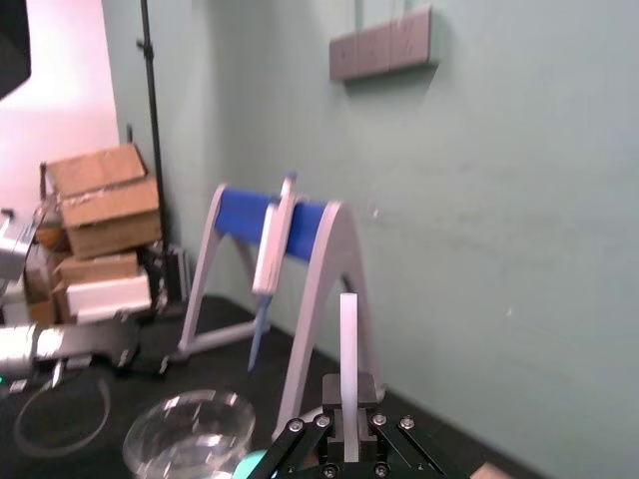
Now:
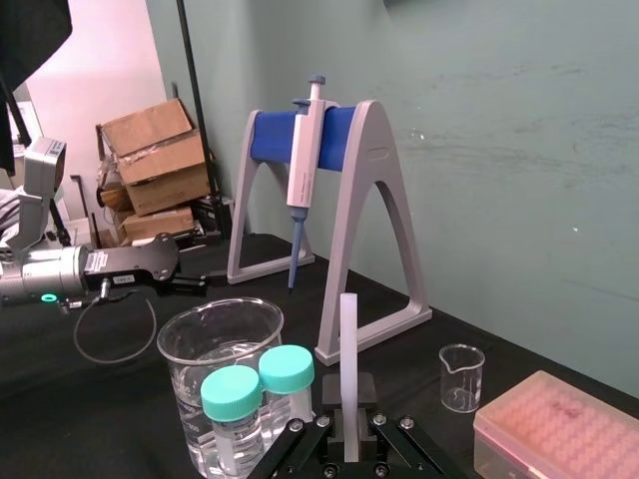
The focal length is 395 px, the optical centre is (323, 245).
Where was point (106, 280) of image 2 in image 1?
[60, 364]
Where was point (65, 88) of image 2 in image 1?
[7, 119]
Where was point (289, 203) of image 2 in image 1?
[255, 288]
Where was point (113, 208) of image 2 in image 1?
[48, 247]
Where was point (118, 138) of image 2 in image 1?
[64, 178]
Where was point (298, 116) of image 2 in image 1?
[269, 208]
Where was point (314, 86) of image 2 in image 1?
[286, 180]
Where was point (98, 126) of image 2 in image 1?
[43, 165]
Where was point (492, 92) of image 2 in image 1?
[440, 182]
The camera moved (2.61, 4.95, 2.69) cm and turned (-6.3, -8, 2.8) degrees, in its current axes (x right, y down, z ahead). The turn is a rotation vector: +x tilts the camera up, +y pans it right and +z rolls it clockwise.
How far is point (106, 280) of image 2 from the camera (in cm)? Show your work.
Match in image 1: (60, 364)
Lens distortion: small
Without the rotation = (60, 364) rotated by (6.3, 8, -2.8) degrees = (143, 321)
Disparity in y = 321 - 280 = 41 px
Pixels from centre = 321 - 245 = 76 px
Depth = (focal length * move down - pixels from centre * move ahead) / disparity = (395 * 4.95 - 76 * 2.69) / 41 = (1955.25 - 204.44) / 41 = 1750.81 / 41 = 42.7 cm
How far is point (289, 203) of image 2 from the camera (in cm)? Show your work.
Match in image 1: (255, 288)
Lens distortion: small
Without the rotation = (255, 288) rotated by (6.3, 8, -2.8) degrees = (312, 246)
Disparity in y = 246 - 203 = 43 px
Pixels from centre = 246 - 245 = 1 px
Depth = (focal length * move down - pixels from centre * move ahead) / disparity = (395 * 4.95 - 1 * 2.69) / 43 = (1955.25 - 2.69) / 43 = 1952.56 / 43 = 45.4 cm
